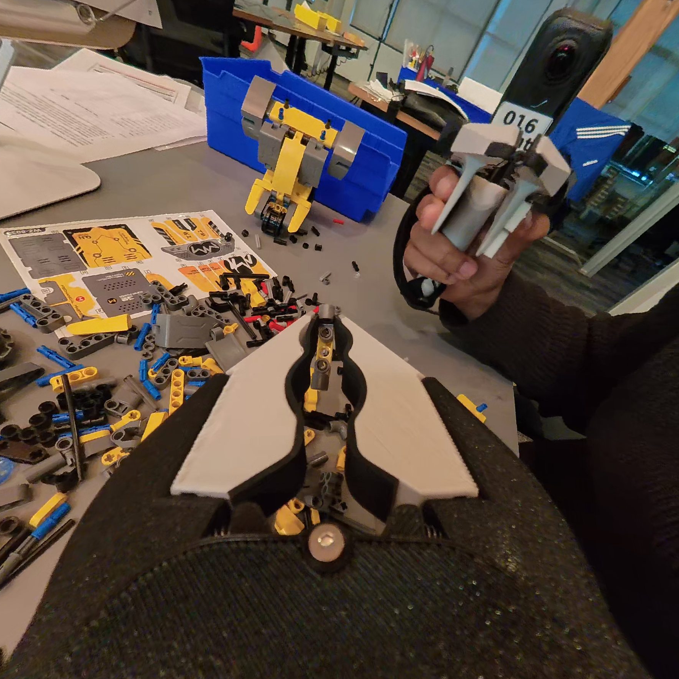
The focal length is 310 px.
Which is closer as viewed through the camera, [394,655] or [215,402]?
[394,655]

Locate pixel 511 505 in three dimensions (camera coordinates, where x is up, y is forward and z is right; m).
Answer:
(-0.033, 0.062, 0.034)

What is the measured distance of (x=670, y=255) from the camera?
4.046 m

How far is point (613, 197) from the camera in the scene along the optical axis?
13.980ft

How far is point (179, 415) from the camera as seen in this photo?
0.079 meters

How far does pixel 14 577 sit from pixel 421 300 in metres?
0.293

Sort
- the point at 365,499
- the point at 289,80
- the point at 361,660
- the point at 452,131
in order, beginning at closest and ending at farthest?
the point at 361,660 < the point at 365,499 < the point at 452,131 < the point at 289,80

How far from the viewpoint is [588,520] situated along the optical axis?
22.8cm

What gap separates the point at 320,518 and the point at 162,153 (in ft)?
1.598

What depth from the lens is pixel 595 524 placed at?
223 millimetres

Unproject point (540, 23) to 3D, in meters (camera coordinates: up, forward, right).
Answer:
(4.374, 4.471, 2.777)

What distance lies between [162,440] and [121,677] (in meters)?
0.043

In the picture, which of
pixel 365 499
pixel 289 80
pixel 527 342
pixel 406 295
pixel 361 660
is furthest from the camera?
pixel 289 80

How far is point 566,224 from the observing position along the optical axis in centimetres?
437.0

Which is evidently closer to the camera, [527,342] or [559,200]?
[559,200]

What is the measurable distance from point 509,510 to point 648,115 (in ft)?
20.906

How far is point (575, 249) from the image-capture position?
12.878 feet

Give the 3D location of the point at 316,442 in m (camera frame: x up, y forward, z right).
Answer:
(-0.076, 0.225, -0.017)

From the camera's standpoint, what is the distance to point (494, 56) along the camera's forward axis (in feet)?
15.837

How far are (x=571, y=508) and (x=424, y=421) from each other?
9.92 inches

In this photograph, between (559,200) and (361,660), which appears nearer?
(361,660)

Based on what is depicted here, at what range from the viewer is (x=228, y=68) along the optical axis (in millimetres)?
457
